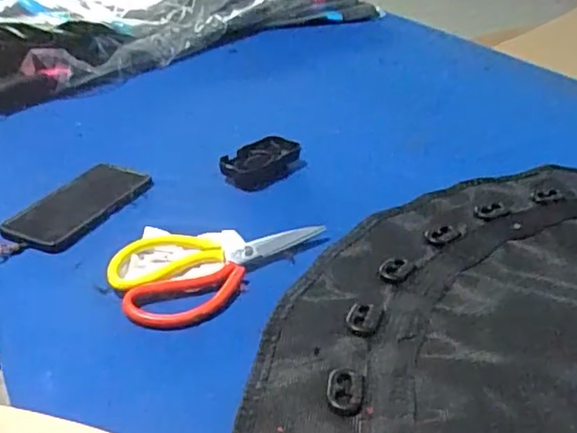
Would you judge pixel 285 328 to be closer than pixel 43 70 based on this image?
Yes

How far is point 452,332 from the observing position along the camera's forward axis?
0.508m

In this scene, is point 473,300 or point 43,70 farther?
point 43,70

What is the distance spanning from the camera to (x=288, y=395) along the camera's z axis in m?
0.445

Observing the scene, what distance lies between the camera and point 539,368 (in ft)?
1.539

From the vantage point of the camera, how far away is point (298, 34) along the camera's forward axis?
4.364ft

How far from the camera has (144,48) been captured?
1.077 m

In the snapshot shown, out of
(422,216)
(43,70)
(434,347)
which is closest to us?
(434,347)

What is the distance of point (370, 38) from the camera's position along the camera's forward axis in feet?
4.257

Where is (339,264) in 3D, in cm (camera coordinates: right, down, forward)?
(4.9, 4.7, 59.2)

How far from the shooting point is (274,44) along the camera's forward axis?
1.245 metres

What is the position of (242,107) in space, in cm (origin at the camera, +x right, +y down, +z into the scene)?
(-8.0, -19.1, 106.8)

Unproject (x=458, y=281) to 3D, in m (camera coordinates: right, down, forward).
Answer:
(0.158, 0.060, 0.568)

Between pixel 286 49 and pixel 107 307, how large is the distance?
819 millimetres

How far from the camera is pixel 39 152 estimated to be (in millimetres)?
936

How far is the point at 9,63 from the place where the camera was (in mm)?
965

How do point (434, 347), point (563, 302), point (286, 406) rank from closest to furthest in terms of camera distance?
point (286, 406), point (434, 347), point (563, 302)

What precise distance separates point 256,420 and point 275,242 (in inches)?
8.32

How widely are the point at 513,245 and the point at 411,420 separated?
0.899 feet

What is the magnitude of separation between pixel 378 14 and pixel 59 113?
31.55 inches

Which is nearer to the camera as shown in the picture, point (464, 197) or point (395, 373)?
point (395, 373)

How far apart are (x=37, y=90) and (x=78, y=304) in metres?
0.524

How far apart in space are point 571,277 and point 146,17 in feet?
2.929
